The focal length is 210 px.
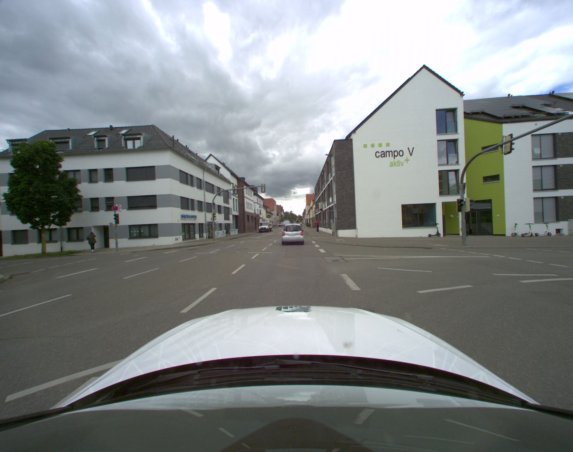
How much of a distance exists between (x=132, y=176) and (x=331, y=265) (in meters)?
22.1

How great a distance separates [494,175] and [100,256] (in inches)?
1344

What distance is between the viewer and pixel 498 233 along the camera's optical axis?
807 inches

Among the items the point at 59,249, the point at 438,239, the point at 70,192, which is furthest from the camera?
the point at 59,249

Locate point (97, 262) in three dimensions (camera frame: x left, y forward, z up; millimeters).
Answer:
(10117, 11257, -1988)

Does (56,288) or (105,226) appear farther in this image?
(105,226)

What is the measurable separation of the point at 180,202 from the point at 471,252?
77.2ft

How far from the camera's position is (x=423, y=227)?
2039 cm

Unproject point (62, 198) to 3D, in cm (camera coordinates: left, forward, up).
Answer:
(1882, 1766, 214)

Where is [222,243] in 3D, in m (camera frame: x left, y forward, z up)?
(6.21, 19.51, -1.72)

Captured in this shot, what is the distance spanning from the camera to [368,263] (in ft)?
25.2

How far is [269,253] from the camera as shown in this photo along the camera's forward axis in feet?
36.0

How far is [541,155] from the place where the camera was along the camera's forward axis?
1993 centimetres

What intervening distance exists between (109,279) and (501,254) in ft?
48.8

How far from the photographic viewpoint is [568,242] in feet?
44.5

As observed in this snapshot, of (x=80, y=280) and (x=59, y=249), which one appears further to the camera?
(x=59, y=249)

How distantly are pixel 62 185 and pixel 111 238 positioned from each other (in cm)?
555

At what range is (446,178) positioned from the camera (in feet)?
73.5

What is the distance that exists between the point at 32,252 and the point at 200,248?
1859 cm

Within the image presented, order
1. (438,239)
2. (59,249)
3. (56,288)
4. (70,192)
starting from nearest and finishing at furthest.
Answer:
(56,288) → (438,239) → (70,192) → (59,249)

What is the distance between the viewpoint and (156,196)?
20447 mm

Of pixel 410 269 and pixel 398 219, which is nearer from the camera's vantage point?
pixel 410 269

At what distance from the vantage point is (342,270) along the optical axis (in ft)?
22.3
